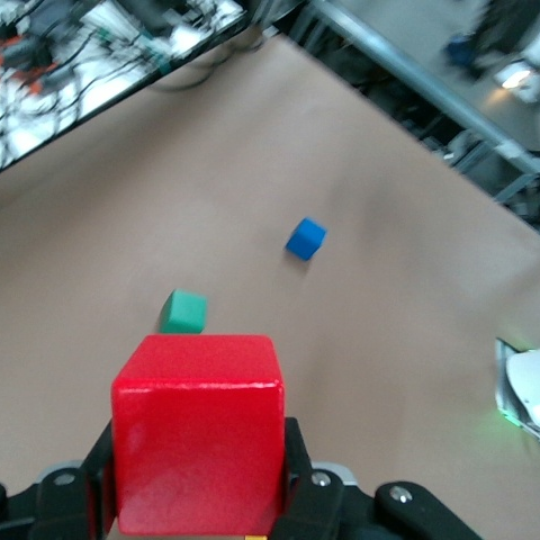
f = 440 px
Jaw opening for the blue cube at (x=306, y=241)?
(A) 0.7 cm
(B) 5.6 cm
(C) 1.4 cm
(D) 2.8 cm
B
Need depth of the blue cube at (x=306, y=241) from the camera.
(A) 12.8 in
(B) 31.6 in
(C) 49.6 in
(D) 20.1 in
B
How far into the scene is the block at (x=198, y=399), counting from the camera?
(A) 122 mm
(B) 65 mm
A
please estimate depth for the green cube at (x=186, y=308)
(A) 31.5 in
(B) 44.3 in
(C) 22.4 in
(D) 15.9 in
C
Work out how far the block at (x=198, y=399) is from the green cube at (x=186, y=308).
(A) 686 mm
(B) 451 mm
B
